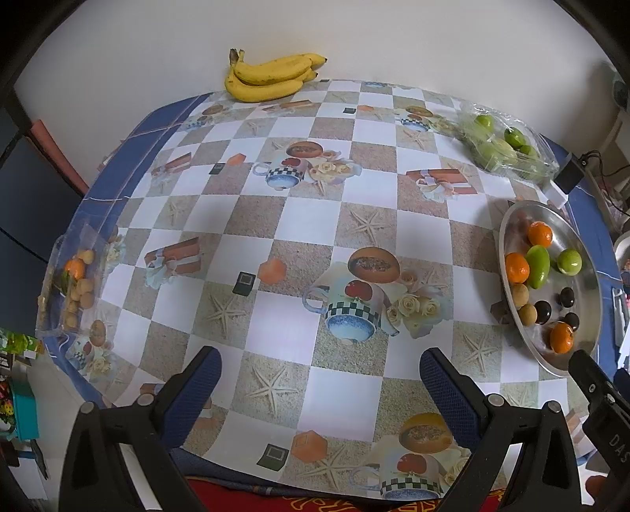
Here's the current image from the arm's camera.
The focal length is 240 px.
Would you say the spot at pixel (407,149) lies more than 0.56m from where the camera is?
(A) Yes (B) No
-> B
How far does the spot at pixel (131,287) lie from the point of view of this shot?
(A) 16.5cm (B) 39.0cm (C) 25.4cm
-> C
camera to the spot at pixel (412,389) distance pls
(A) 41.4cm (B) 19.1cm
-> B
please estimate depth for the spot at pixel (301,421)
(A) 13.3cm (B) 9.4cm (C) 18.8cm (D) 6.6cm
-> C
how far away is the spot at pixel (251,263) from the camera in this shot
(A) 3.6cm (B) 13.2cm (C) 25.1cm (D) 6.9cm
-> C
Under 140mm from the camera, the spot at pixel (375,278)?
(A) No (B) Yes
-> A
